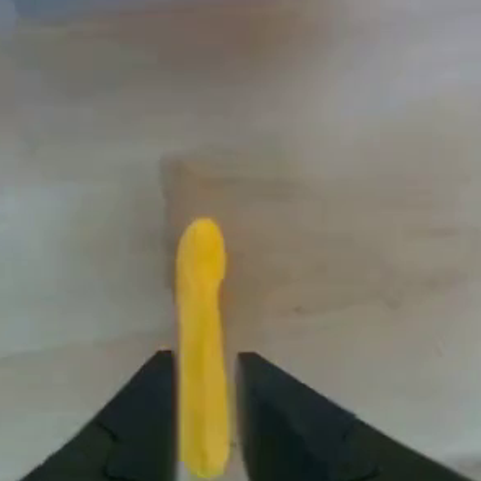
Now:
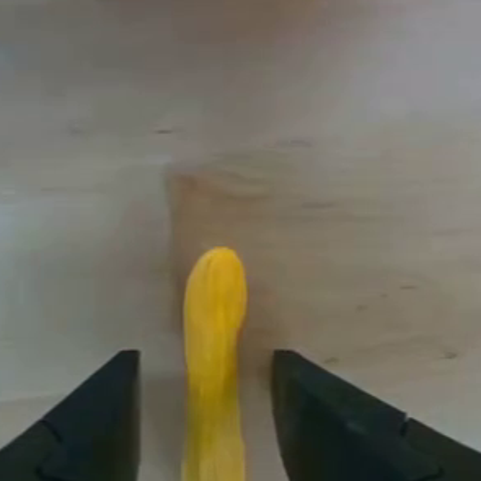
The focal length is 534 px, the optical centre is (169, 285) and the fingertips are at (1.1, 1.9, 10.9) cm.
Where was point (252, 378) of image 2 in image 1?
[231, 326]
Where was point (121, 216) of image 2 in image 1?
[126, 197]
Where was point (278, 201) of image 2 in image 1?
[251, 183]
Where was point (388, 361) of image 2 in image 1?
[341, 309]
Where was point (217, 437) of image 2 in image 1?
[204, 371]
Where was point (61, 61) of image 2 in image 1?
[80, 78]
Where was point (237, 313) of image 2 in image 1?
[218, 275]
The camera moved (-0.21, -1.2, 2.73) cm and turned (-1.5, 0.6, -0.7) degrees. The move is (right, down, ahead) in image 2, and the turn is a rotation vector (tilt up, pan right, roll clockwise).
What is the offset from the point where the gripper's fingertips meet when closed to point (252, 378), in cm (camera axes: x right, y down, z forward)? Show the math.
Same point in image 1: (231, 326)
Lens distortion: small
Without the rotation = (231, 326) rotated by (1.5, -0.6, 0.7) degrees = (225, 313)
Parallax in y = 313 - 378 = -65 px
Pixels from centre = 313 - 285 = 28 px
Depth = (focal length × move down - pixels from centre × move ahead) / parallax = (534 × (-1.2) - 28 × 2.73) / (-65) = (-640.8 - 76.44) / (-65) = -717.24 / (-65) = 11.0 cm
Right of the camera = (x - centre x) × depth / focal length = (252 - 169) × 11.0 / 534 = 1.7 cm
Down from the camera = (y - centre y) × depth / focal length = (378 - 285) × 11.0 / 534 = 1.9 cm
Offset = (right, down, depth) - fingertips = (1.7, 1.9, 11.0) - (1.1, 1.9, 10.9) = (0.6, 0.0, 0.1) cm
Between the fingers? yes
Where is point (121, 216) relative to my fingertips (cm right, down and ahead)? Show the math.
Same point in image 1: (126, 197)
Lens distortion: small
Without the rotation = (126, 197) rotated by (1.5, -0.6, 0.7) degrees = (121, 182)
Parallax in y = 182 - 216 = -34 px
Pixels from centre = 182 - 285 = -103 px
Depth = (focal length × move down - pixels from centre × move ahead) / parallax = (534 × (-1.2) - (-103) × 2.73) / (-34) = (-640.8 - (-281.19)) / (-34) = -359.61 / (-34) = 10.6 cm
Right of the camera = (x - centre x) × depth / focal length = (121 - 169) × 10.6 / 534 = -1.0 cm
Down from the camera = (y - centre y) × depth / focal length = (216 - 285) × 10.6 / 534 = -1.4 cm
Offset = (right, down, depth) - fingertips = (-1.0, -1.4, 10.6) - (1.1, 1.9, 10.9) = (-2.1, -3.3, -0.3) cm
Between the fingers? no
